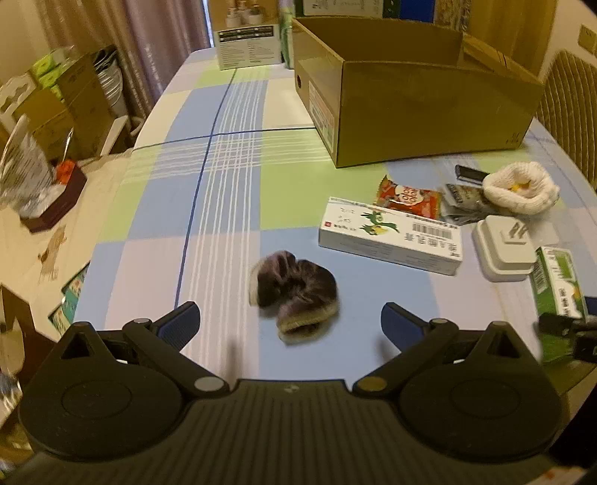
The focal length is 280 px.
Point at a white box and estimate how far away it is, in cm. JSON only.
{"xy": [372, 231], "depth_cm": 21.9}
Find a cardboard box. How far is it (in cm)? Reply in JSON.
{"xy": [384, 88], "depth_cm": 22.3}
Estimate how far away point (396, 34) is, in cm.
35.1
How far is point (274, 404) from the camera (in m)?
0.054
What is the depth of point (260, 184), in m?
0.295
